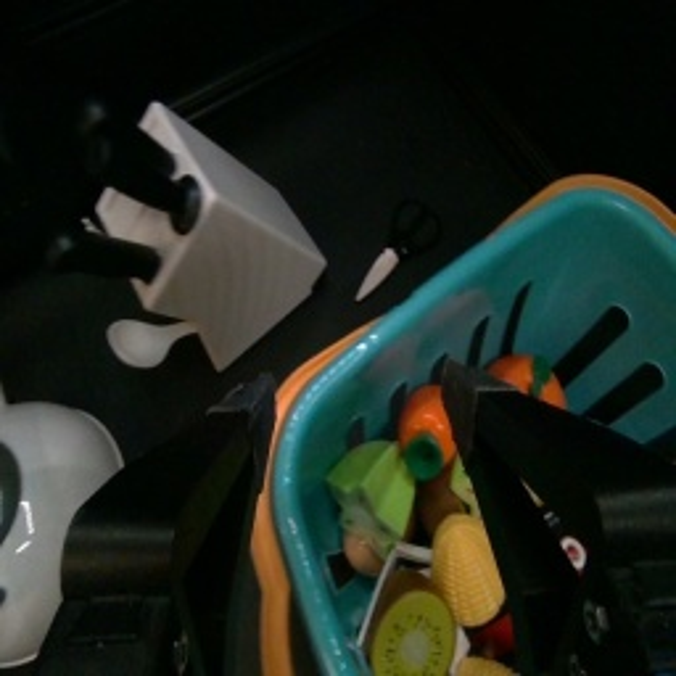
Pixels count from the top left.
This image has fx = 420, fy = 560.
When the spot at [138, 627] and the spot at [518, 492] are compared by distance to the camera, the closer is the spot at [138, 627].
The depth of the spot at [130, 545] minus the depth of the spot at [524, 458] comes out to -2.3 cm.
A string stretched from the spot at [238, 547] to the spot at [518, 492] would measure 7.7 cm.
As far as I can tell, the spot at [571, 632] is 8.1 cm from the camera.
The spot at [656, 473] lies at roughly 7.6 cm from the camera.
